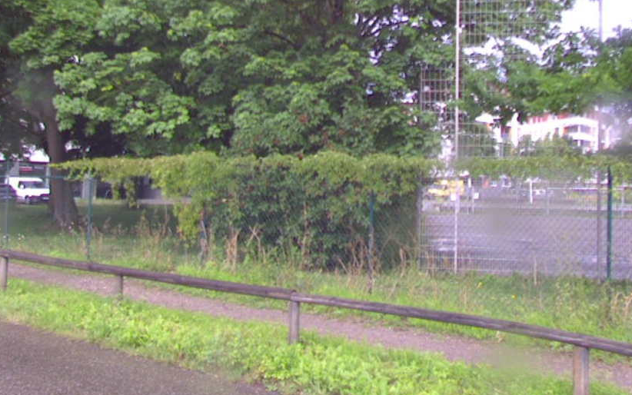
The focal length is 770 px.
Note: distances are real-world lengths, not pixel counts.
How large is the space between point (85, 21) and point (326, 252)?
7.66m

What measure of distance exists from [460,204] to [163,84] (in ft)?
20.8

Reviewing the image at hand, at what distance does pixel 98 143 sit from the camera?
30.9 meters

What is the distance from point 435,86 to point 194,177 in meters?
6.62

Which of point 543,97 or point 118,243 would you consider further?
point 118,243

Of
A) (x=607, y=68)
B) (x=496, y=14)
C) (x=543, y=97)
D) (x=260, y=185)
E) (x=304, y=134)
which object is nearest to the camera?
(x=607, y=68)

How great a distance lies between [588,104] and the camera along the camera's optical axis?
31.3 ft

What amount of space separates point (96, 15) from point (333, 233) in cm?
777

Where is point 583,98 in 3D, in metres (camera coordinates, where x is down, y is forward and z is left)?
(-1.20, 9.54, -3.32)

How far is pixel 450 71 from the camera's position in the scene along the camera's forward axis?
14253mm

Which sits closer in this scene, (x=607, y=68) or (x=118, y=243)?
(x=607, y=68)

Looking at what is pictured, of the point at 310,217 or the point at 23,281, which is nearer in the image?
the point at 23,281

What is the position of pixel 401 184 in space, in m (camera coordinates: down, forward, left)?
(-0.16, 9.07, -1.01)

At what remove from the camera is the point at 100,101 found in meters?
18.0

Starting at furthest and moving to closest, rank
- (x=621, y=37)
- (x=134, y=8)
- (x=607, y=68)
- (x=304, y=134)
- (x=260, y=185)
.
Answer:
(x=134, y=8) > (x=304, y=134) > (x=260, y=185) > (x=621, y=37) > (x=607, y=68)

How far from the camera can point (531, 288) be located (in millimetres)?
12686

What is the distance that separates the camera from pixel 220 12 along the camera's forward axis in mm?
14211

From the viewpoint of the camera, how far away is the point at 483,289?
12.4 m

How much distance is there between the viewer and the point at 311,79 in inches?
595

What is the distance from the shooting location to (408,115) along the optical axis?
14.5 meters

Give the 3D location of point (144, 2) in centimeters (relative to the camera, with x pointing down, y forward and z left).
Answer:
(-388, 1542, 349)

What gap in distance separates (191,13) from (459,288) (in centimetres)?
706

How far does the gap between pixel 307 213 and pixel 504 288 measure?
3521mm
